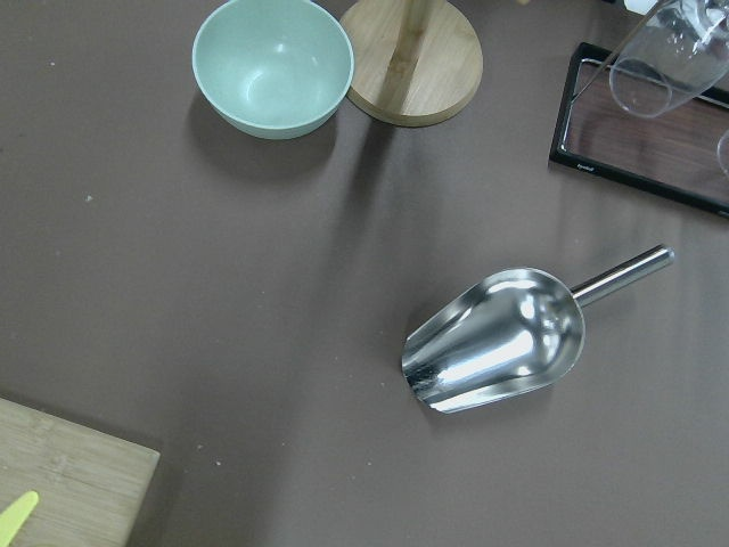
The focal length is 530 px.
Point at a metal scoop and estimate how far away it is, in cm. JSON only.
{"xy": [507, 339], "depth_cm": 42.9}
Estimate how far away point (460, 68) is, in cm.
51.1
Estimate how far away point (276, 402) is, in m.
0.423
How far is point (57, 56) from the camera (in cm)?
48.2
